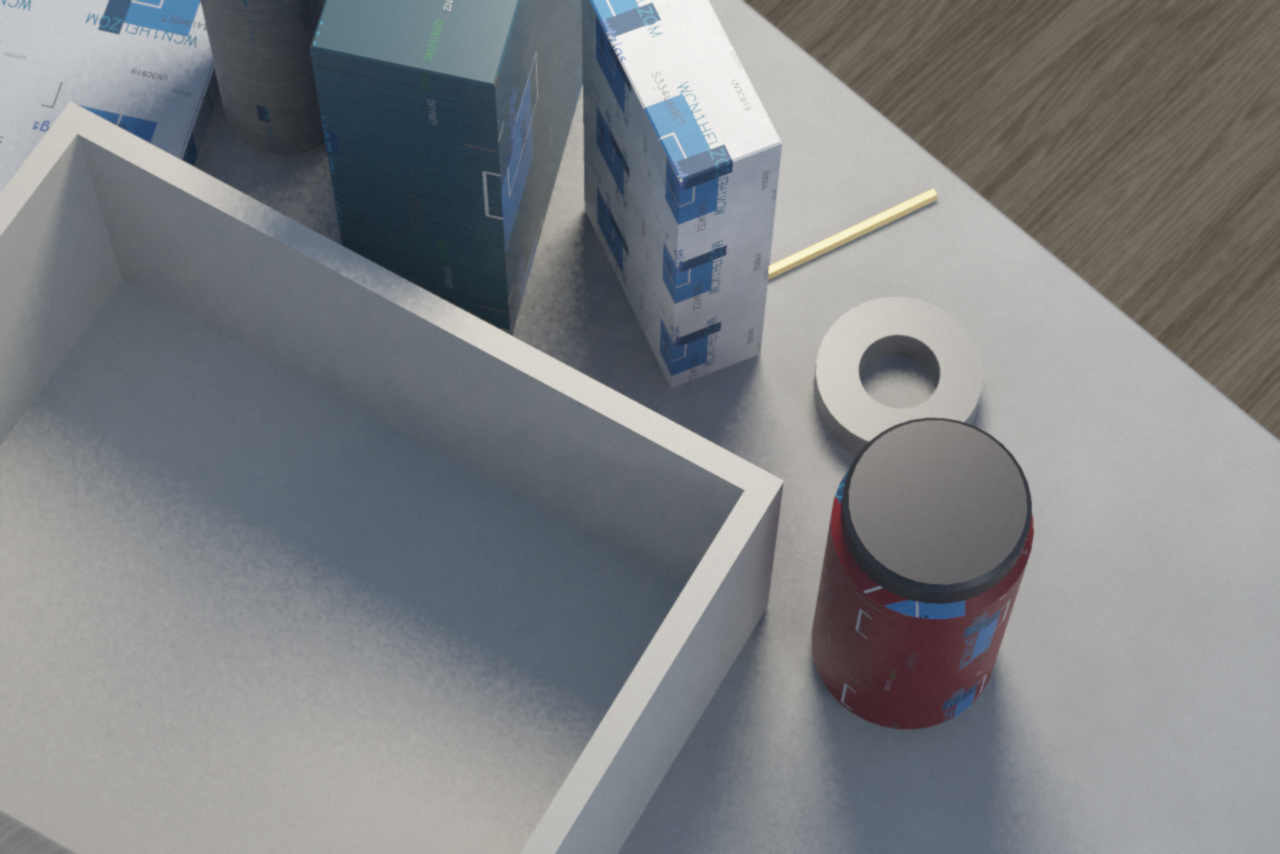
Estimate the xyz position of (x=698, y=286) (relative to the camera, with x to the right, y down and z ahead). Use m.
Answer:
(0.022, -0.052, 1.180)

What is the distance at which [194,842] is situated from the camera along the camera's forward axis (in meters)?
1.17

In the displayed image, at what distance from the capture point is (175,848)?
1171 millimetres

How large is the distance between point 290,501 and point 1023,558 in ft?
0.98

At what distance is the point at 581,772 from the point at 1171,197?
1.38 metres

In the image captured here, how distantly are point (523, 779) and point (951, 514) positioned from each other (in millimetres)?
208

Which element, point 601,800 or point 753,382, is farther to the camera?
point 753,382

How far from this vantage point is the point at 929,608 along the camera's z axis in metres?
1.08

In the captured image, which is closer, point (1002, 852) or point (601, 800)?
point (601, 800)

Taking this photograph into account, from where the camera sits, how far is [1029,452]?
124.3cm

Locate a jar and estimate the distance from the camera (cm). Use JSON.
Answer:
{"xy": [920, 572], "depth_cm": 106.9}

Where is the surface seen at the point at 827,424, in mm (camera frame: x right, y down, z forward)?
(73, -1, 1240)

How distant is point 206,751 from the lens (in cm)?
118.6

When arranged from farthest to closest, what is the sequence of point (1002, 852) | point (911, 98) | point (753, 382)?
1. point (911, 98)
2. point (753, 382)
3. point (1002, 852)

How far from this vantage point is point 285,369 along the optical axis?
1252mm

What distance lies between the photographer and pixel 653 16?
112.6 cm

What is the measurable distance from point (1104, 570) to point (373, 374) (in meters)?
0.29

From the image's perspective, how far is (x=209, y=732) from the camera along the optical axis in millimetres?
1189
